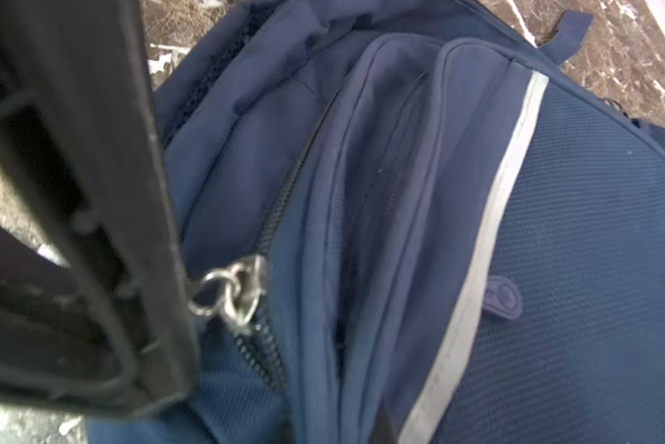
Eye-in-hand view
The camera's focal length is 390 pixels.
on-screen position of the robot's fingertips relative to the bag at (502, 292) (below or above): below
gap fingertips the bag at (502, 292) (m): 0.073
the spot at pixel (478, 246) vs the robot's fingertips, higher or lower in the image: higher
